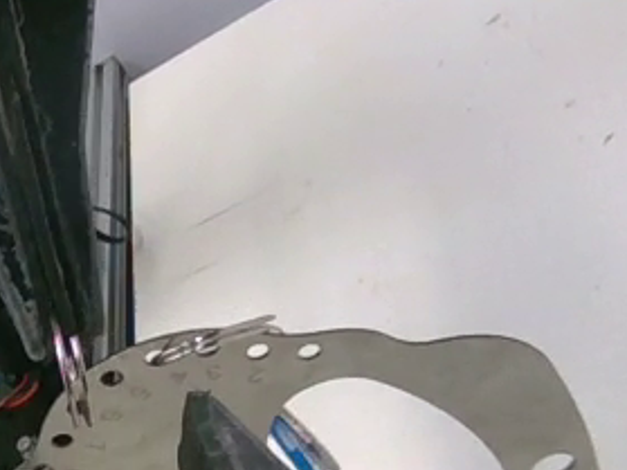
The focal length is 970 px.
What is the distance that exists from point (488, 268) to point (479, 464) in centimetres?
10.5

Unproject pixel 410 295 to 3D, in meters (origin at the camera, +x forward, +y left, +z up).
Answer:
(0.500, -0.044, -0.031)

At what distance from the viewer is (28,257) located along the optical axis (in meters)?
0.155

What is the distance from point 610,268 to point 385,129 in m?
0.176

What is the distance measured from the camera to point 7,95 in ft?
0.470

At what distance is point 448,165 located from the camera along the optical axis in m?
0.548

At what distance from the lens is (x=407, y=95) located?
0.603 meters

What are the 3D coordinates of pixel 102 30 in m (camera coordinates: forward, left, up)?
(0.797, 0.175, 0.170)

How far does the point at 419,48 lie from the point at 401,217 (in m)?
0.139

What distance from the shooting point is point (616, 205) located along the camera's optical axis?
0.481 m

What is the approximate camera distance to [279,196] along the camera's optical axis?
1.960 feet

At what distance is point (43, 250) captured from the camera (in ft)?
0.511

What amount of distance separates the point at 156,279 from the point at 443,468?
24.1 centimetres

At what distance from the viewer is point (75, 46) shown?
0.144m

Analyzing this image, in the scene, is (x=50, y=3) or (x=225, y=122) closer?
(x=50, y=3)

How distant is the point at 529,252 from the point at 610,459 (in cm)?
11.6

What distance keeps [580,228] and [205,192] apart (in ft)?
0.808

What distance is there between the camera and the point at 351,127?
61.0 centimetres

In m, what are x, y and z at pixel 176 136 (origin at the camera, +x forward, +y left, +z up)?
(0.698, 0.100, 0.071)
